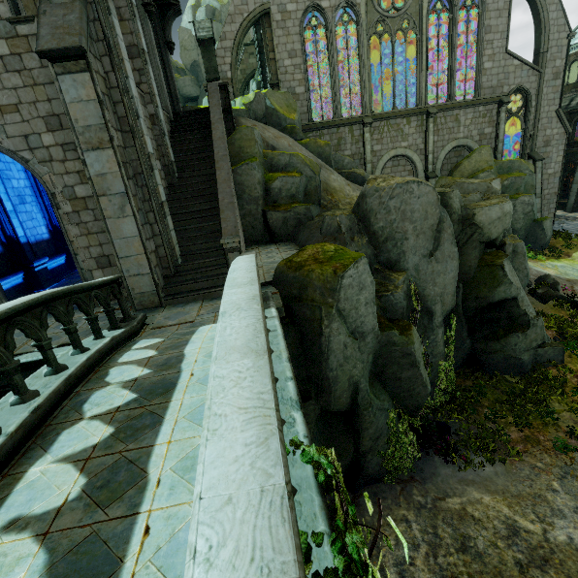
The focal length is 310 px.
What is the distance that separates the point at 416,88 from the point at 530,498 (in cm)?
2521

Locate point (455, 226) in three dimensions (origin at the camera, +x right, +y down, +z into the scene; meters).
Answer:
(5.98, -2.25, 11.31)

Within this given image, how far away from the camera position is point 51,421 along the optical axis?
3910 millimetres

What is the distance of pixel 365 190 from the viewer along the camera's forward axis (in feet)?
35.1

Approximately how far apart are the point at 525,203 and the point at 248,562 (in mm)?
27606

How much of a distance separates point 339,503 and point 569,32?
35.1m

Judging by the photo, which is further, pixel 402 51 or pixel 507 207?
pixel 402 51

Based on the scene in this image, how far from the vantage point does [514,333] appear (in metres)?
12.0

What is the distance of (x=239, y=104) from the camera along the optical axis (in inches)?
696

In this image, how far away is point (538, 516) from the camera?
808 centimetres

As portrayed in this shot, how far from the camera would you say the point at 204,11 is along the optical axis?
3652cm

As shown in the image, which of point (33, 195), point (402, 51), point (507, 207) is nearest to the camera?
point (507, 207)

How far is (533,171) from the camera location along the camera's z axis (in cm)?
2329

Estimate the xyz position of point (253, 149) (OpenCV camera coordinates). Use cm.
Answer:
(-163, -634, 1414)

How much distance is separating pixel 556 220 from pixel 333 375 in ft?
110

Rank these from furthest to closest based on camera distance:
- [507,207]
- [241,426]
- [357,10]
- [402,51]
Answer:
[402,51] > [357,10] > [507,207] > [241,426]

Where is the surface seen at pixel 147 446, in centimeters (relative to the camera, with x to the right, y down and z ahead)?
(-150, 168, 326)

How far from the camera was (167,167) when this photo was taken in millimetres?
11242

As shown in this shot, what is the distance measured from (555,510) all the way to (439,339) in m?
5.17

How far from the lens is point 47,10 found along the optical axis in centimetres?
661

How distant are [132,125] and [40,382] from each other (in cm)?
652

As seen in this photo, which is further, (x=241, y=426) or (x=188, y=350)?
(x=188, y=350)

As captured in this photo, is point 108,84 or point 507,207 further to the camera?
point 507,207
